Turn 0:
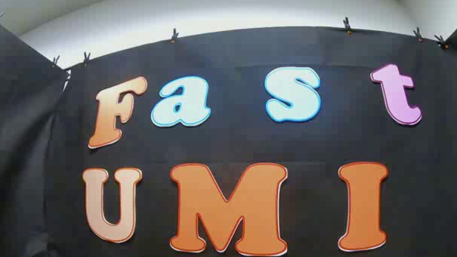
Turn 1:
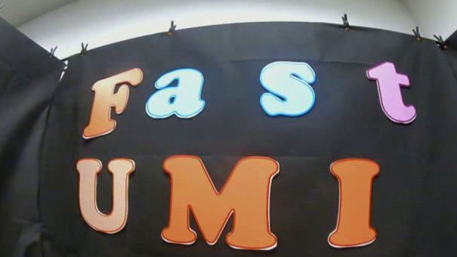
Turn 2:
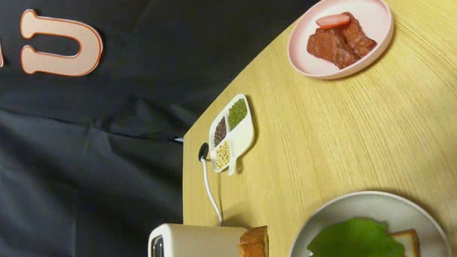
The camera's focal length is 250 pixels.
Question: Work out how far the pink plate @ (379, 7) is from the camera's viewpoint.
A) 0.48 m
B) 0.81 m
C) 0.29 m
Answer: C

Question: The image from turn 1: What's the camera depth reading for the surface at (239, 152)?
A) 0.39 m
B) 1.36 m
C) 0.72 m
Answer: C

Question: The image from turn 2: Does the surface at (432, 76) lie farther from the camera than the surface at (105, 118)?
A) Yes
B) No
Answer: B

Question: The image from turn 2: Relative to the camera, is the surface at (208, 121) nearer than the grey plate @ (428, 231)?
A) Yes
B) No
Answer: B

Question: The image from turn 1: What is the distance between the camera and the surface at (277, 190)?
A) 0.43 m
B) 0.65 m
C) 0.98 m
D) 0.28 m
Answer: B

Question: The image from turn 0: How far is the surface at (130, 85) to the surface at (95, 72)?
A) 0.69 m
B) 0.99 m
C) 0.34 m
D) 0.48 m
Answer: C

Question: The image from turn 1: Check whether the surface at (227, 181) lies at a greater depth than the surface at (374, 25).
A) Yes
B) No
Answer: B

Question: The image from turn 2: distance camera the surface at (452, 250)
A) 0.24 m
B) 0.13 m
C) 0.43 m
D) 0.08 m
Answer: B

